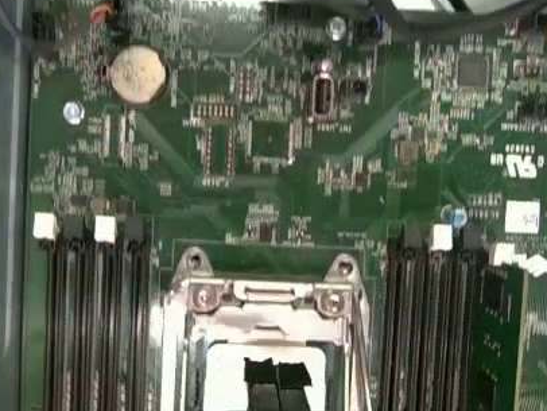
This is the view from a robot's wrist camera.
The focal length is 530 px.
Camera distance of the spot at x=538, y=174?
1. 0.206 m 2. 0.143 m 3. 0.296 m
1.
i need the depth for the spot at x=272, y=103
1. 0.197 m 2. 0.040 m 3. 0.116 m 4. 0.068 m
1.
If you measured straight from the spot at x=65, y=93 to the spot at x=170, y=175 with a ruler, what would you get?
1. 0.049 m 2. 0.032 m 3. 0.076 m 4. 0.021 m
1.
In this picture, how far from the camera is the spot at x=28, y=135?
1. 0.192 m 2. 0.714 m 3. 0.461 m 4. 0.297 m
1.
